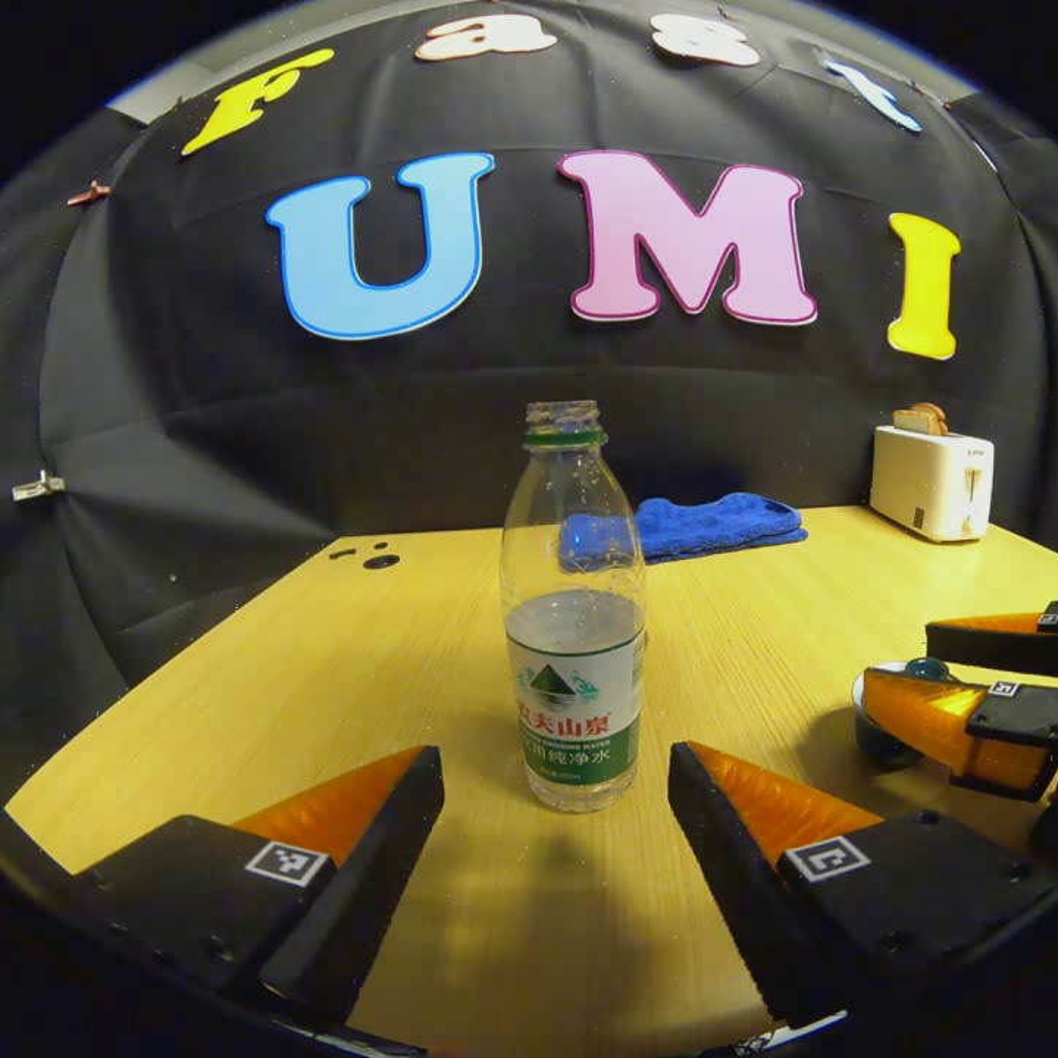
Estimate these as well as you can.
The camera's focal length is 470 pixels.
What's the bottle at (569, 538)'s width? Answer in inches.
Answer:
2.1 inches
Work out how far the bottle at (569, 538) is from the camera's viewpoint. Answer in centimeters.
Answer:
16.6 centimeters
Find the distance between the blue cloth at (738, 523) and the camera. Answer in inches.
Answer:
22.0 inches
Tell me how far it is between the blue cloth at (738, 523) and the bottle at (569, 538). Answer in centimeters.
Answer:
46.2 centimeters
